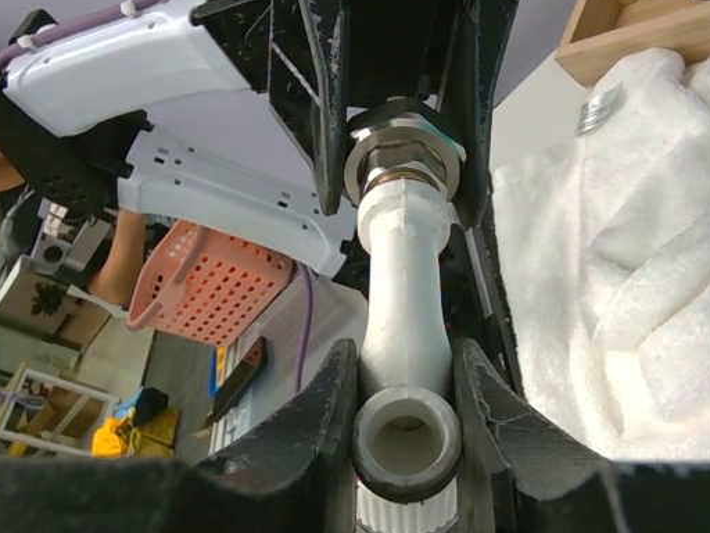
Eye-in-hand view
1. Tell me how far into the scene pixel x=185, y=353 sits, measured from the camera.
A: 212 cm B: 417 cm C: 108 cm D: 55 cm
B
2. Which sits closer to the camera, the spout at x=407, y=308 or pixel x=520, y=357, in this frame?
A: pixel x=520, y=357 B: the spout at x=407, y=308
B
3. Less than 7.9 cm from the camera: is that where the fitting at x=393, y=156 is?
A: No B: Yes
A
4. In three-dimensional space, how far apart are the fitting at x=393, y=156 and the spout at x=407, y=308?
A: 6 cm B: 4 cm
A
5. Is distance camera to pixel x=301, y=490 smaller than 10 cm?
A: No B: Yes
B
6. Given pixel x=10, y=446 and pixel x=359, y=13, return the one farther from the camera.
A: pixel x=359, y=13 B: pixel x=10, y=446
B
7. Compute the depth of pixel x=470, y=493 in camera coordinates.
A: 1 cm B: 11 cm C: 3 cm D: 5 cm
B
